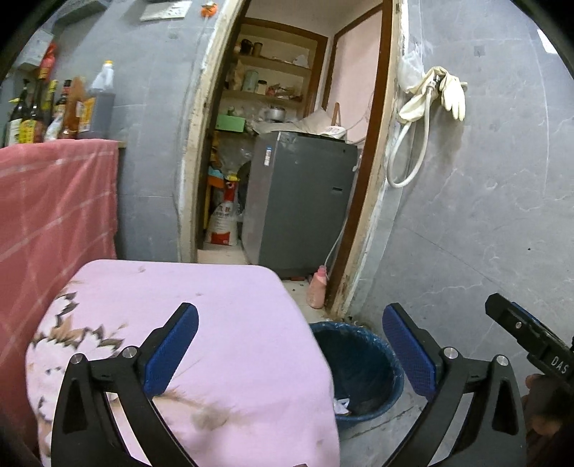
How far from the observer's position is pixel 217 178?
144.5 cm

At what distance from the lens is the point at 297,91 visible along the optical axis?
171.6 centimetres

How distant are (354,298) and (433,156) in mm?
742

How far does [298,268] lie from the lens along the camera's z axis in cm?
132.4

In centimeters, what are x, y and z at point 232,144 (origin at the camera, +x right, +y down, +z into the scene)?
(-46.9, -81.4, 167.2)

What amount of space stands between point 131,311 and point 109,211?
1.208 ft

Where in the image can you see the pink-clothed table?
(233,341)

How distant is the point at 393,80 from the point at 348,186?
0.669m

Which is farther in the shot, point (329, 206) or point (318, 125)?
point (318, 125)

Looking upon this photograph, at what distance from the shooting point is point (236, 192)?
1.597 metres

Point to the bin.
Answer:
[375, 409]

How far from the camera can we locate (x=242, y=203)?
1.629 m

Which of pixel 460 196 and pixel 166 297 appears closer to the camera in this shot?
pixel 166 297

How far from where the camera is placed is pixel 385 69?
2.212 feet

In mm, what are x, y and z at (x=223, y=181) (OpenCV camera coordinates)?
(-462, -427, 1476)

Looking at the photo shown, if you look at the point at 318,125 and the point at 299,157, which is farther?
the point at 318,125

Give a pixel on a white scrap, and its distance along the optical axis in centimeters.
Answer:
[340,404], 47.5 centimeters

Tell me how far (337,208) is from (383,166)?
0.475m

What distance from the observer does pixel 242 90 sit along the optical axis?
154.8cm

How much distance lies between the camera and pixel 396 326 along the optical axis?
0.300 ft
